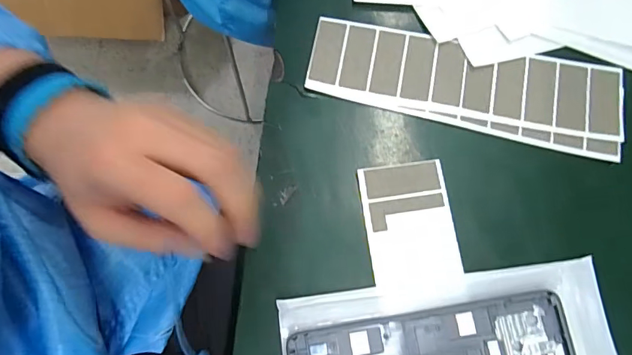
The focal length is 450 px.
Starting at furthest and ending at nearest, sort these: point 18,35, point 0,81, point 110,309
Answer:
point 110,309 > point 18,35 > point 0,81

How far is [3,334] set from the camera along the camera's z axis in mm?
256

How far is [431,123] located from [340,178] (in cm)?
7.5

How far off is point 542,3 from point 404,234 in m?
0.20

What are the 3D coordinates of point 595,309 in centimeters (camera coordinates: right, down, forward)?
(17.5, 8.3, 27.9)

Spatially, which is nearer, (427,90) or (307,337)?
(307,337)

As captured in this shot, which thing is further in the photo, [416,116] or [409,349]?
[416,116]

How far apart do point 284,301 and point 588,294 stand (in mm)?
191

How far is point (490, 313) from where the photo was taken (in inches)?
10.73

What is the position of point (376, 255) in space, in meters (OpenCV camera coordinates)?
(0.038, 0.049, 0.284)

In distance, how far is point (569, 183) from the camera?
297mm

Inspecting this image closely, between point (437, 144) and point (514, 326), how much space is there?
0.12 m

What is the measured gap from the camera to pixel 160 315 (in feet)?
1.20

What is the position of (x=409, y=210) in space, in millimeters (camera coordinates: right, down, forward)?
(62, 22, 293)

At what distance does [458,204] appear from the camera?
0.982ft

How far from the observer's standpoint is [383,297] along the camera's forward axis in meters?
0.27

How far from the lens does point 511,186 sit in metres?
0.30

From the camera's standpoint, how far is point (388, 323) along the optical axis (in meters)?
0.27

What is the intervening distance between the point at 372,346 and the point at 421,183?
109 mm

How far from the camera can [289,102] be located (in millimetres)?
311

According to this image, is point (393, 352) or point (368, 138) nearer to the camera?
point (393, 352)

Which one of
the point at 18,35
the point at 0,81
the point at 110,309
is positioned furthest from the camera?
the point at 110,309

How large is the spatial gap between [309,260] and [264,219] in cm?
4.0
